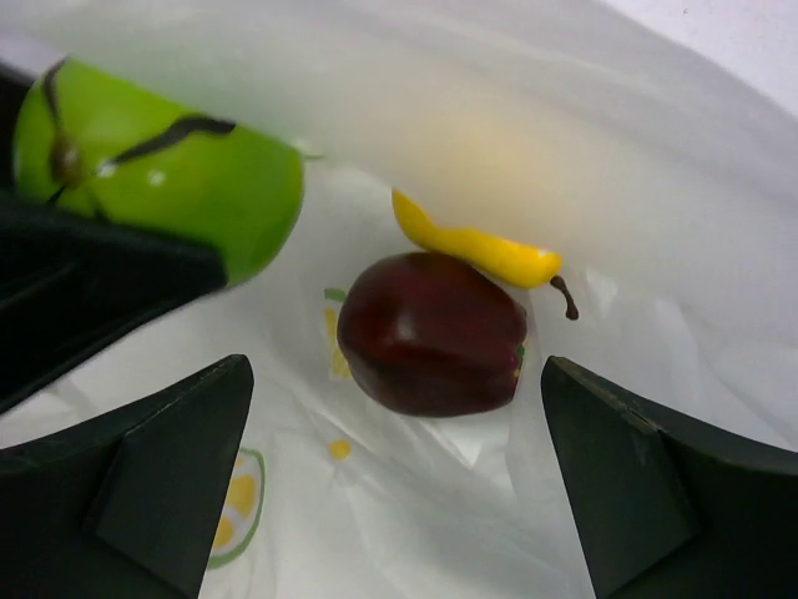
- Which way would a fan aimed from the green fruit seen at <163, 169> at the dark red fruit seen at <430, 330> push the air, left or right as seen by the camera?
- Right
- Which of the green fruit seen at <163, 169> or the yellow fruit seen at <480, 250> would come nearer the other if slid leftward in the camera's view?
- The yellow fruit
